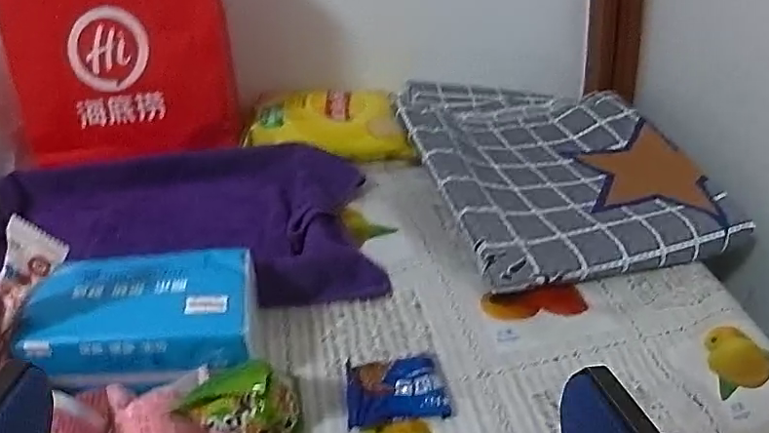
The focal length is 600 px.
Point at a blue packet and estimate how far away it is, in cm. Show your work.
Pixel: (405, 387)
Endpoints: (346, 397), (444, 384)
Size in pixels = √((444 - 346)² + (397 - 384)²) = 99 px
Real size ≈ 6.0 cm
Distance = focal length · real size / size in pixels = 600 · 6.0 / 99 = 36.4 cm
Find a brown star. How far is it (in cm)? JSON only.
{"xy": [649, 168], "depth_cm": 51.6}
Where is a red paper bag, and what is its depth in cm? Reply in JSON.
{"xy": [108, 18], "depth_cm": 54.2}
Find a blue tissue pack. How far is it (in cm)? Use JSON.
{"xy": [140, 322], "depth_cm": 35.0}
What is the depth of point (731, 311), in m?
0.369
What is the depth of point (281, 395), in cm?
31.8
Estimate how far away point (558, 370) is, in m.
0.353
